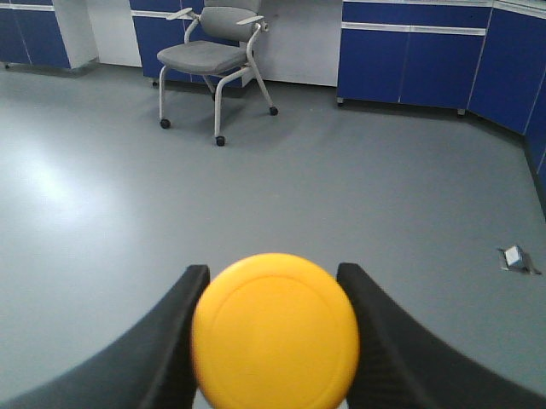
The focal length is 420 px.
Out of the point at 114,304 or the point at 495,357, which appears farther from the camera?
the point at 114,304

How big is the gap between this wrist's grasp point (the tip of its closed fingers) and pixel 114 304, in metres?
1.464

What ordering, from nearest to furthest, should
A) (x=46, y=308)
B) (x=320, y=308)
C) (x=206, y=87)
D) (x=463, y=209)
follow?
(x=320, y=308) → (x=46, y=308) → (x=463, y=209) → (x=206, y=87)

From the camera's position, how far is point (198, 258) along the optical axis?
1618 mm

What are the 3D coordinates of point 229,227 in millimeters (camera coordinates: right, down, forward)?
(-182, 153, 1780)

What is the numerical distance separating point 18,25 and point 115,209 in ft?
7.515

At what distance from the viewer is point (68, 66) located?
333.2 centimetres

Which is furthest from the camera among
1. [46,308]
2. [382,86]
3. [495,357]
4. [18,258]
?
[382,86]

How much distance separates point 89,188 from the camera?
6.742ft

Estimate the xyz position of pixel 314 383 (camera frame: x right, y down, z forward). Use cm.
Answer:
(0.9, 3.9, 8.6)

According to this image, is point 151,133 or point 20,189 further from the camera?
point 151,133

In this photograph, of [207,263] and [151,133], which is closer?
[207,263]

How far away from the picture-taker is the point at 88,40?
136.35 inches

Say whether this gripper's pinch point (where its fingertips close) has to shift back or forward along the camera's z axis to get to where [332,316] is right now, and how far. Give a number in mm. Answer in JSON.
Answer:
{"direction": "back", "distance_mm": 30}

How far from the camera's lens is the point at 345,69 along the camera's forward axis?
268.2 cm

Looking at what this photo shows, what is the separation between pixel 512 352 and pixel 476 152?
129.5 cm

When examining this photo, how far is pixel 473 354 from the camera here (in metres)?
1.273

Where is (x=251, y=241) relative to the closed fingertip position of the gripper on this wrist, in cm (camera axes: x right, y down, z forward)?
(-8.4, 17.5, 157.8)

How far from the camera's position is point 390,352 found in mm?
75

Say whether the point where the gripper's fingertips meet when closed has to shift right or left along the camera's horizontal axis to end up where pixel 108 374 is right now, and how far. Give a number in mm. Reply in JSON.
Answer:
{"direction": "left", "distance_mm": 26}

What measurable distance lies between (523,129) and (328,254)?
4.697 ft

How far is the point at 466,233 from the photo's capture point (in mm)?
1734

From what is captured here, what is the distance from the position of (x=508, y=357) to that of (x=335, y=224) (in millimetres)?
766

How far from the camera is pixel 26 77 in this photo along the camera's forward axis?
348.4 centimetres

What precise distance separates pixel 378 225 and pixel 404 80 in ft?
4.018

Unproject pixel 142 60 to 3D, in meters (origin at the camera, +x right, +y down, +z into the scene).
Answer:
(-0.957, -0.960, 3.123)

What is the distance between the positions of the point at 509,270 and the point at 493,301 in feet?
0.619
